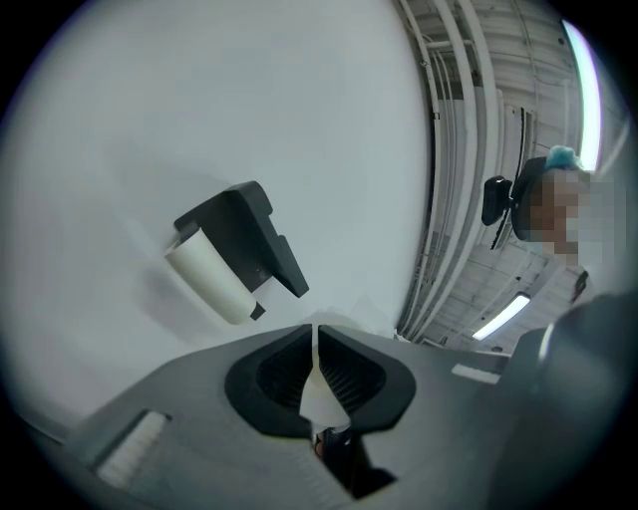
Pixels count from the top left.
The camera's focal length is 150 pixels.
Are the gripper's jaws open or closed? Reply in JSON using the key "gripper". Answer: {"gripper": "closed"}
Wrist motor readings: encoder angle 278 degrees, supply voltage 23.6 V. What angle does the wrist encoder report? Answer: 278 degrees
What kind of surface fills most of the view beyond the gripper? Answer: a plain white wall
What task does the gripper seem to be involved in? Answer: handling a roll on its holder
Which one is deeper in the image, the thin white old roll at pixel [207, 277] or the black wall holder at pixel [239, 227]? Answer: black wall holder
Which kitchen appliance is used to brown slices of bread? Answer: a toaster
